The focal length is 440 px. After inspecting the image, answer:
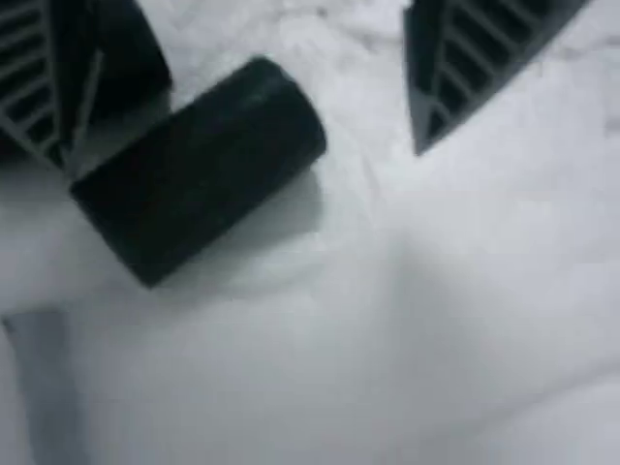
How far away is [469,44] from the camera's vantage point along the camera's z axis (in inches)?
2.75

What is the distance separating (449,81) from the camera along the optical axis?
0.08 meters

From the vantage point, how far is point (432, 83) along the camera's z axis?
78mm

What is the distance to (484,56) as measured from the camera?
2.76 inches

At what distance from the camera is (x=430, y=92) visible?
3.13 inches
